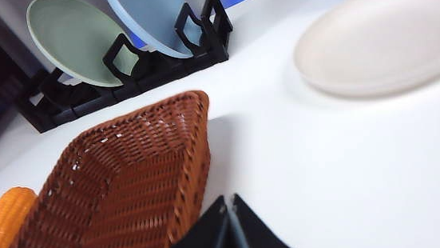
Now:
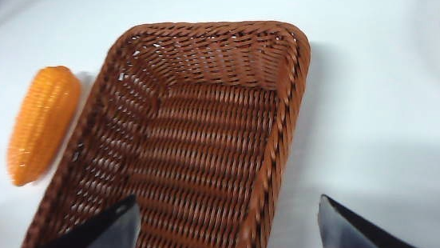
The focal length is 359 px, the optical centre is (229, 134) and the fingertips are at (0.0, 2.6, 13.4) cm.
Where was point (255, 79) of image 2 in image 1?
[180, 141]
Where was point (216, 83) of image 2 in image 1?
[152, 156]
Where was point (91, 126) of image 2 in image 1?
[46, 202]
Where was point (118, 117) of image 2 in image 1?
[71, 196]
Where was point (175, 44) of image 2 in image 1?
[117, 134]
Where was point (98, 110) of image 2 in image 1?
[53, 191]
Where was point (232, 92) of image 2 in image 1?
[166, 156]
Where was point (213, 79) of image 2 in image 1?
[150, 154]
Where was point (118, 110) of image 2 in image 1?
[71, 191]
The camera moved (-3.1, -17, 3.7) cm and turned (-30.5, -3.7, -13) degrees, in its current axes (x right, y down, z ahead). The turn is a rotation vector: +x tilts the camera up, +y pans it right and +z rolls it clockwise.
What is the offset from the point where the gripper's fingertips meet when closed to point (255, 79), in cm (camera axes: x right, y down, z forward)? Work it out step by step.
Same point in image 1: (180, 141)
Lens distortion: small
Without the rotation = (180, 141) rotated by (30.5, 3.7, 13) degrees = (222, -77)
Shift in y = -77 - 79 = -156 px
Pixels from centre = -77 - 134 = -211 px
Depth = (focal length * move down - pixels from centre * move ahead) / shift = (359 * (-17) - (-211) * 3.7) / (-156) = (-6103 - (-780.7)) / (-156) = -5322.3 / (-156) = 34.1 cm
Right of the camera = (x - centre x) * depth / focal length = (255 - 229) * 34.1 / 359 = 2.5 cm
Down from the camera = (y - centre y) * depth / focal length = (79 - 134) * 34.1 / 359 = -5.2 cm
Offset = (right, down, depth) - fingertips = (2.5, -5.2, 34.1) - (0.0, 2.6, 13.4) = (2.5, -7.8, 20.7) cm
Would the fingertips close on that exact spot? no
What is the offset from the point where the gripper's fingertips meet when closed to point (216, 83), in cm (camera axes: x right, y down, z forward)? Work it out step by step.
Same point in image 1: (152, 156)
Lens distortion: small
Without the rotation = (152, 156) rotated by (30.5, 3.7, 13) degrees = (188, -65)
Shift in y = -65 - 83 = -148 px
Pixels from centre = -65 - 134 = -199 px
Depth = (focal length * move down - pixels from centre * move ahead) / shift = (359 * (-17) - (-199) * 3.7) / (-148) = (-6103 - (-736.3)) / (-148) = -5366.7 / (-148) = 36.3 cm
Right of the camera = (x - centre x) * depth / focal length = (216 - 229) * 36.3 / 359 = -1.3 cm
Down from the camera = (y - centre y) * depth / focal length = (83 - 134) * 36.3 / 359 = -5.2 cm
Offset = (right, down, depth) - fingertips = (-1.3, -5.2, 36.3) - (0.0, 2.6, 13.4) = (-1.3, -7.8, 22.9) cm
Would the fingertips close on that exact spot? no
